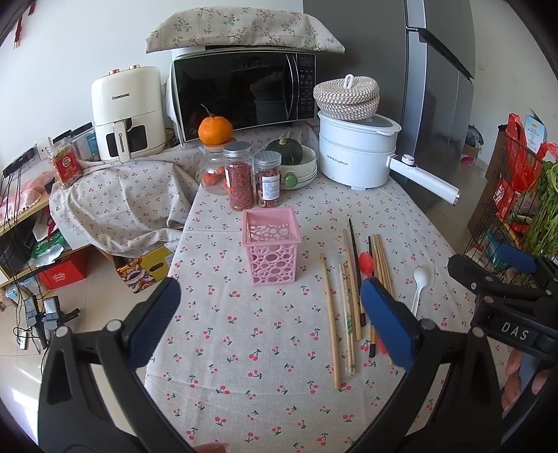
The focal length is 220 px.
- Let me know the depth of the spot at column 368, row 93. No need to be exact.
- 38 cm.
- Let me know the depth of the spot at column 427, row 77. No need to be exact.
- 40 cm.
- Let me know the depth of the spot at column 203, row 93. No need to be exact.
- 49 cm.
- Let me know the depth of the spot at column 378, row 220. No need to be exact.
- 45 cm.
